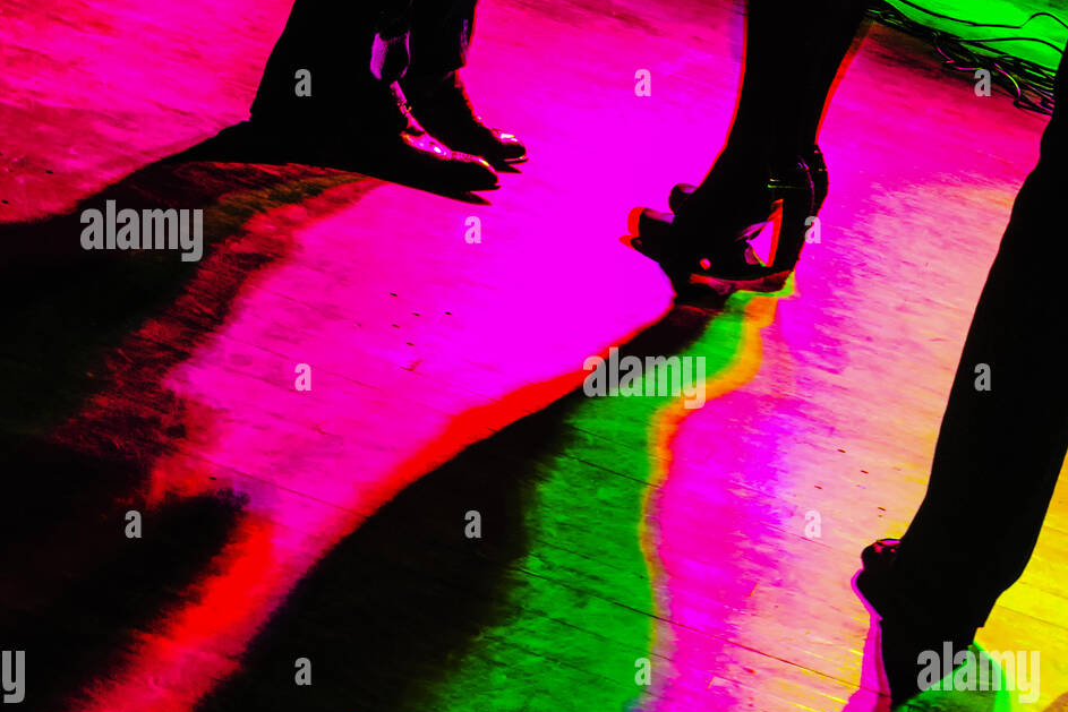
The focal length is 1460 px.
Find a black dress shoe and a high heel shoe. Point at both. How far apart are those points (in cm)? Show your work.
Black dress shoe: pixel (369, 142), depth ≈ 162.4 cm
High heel shoe: pixel (734, 237), depth ≈ 156.7 cm
Offset in the image plane ≈ 42.0 cm
Depth offset = 162.4 - 156.7 = 5.7 cm
Straight-line distance = √(offset in the image plane² + depth offset²) = √(42.0² + 5.7²) = 42.4 cm
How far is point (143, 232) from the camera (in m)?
1.34
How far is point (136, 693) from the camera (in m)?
0.90
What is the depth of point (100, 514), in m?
1.01
